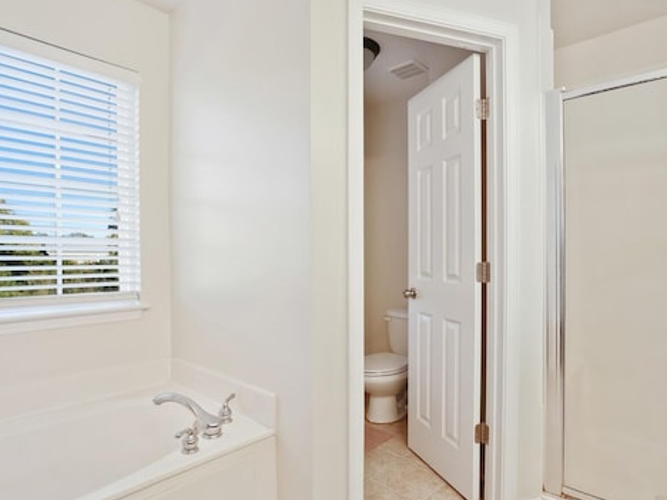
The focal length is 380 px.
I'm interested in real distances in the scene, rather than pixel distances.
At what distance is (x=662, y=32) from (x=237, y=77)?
2.20 metres

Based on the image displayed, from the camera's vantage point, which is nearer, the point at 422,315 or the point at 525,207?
the point at 525,207

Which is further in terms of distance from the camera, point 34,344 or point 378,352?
point 378,352

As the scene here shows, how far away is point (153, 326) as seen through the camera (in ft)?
7.38

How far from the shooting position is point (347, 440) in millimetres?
1419

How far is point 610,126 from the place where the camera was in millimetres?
1503

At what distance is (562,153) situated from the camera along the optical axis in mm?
1590

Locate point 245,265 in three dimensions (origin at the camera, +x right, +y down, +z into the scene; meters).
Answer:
(-0.38, 0.07, 1.75)

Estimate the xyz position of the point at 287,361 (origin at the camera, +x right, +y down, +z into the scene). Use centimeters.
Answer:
(-17, 44, 152)

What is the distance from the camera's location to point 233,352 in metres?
1.83

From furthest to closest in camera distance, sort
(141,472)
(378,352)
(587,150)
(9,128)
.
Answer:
1. (378,352)
2. (9,128)
3. (587,150)
4. (141,472)

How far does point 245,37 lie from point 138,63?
813mm

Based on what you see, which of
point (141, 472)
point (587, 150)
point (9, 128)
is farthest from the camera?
point (9, 128)

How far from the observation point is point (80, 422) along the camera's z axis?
186cm

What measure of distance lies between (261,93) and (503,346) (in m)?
1.48

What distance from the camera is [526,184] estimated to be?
1.60 meters

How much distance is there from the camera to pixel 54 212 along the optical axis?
1.99 meters

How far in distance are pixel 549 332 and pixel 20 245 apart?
243 cm

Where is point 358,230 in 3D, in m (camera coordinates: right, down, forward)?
(0.10, -0.07, 1.44)

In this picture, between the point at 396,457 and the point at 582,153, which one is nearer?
the point at 582,153

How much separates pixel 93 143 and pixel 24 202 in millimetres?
430

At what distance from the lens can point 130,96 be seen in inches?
88.1

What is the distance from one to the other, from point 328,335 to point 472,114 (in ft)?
3.77
